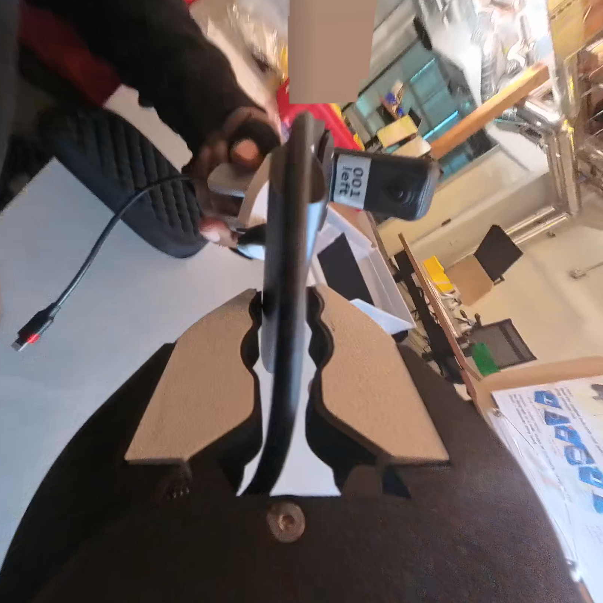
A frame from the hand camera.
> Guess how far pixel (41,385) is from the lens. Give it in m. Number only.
0.176
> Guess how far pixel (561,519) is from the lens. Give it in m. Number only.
0.410
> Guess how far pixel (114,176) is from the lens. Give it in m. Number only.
0.283
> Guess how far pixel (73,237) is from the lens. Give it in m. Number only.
0.241
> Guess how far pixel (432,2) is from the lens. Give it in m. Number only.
5.136
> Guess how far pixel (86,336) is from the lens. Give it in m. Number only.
0.211
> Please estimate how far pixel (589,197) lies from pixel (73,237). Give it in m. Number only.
6.333
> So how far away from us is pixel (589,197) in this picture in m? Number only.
4.631
